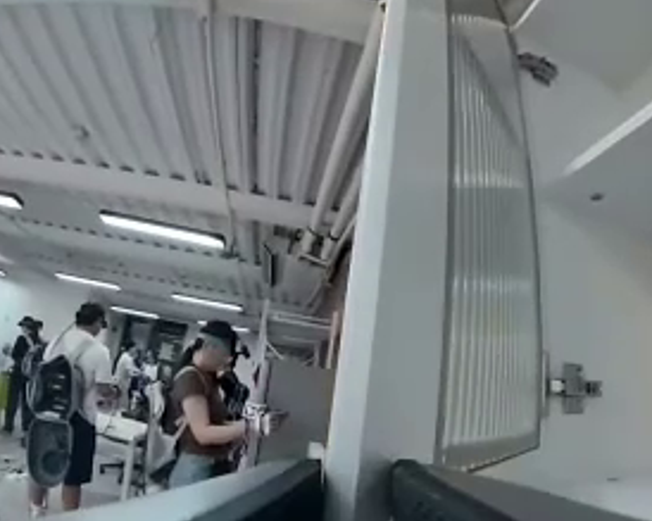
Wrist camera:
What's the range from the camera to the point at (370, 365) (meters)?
0.098 meters
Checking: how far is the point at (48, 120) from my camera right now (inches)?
97.6 inches
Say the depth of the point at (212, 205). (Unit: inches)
126.9 inches
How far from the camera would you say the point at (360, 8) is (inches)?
53.9 inches
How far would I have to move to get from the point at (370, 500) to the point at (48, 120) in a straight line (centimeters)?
349.8 centimeters
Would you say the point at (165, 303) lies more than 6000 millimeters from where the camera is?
no
